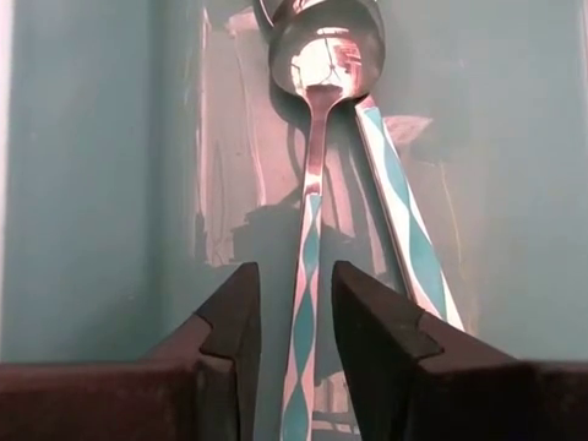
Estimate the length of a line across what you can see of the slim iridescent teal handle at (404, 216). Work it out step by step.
True span: about 1.1 cm
Opposite edges: (388, 223), (419, 211)
Span in the image = sqrt((419 - 388)^2 + (223 - 211)^2) = 33 px
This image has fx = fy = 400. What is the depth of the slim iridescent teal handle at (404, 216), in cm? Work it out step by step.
Distance = focal length * true span / span in the image = 400 * 1.1 / 33 = 13.3 cm
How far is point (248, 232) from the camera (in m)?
0.133
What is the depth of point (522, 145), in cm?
13.4
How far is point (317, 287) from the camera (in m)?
0.130
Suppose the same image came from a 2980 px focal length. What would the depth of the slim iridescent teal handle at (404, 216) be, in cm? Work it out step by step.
Distance = focal length * true span / span in the image = 2980 * 1.1 / 33 = 99.3 cm
